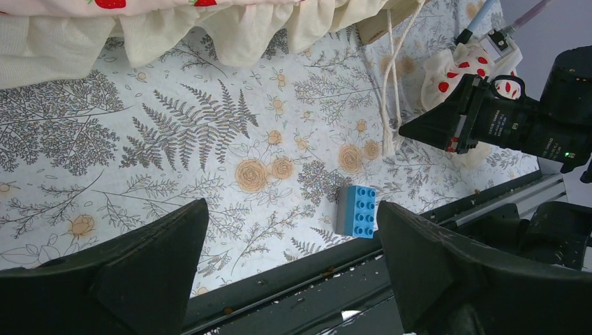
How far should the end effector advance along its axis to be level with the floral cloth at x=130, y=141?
Roughly 5.4in.

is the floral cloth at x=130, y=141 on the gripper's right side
No.

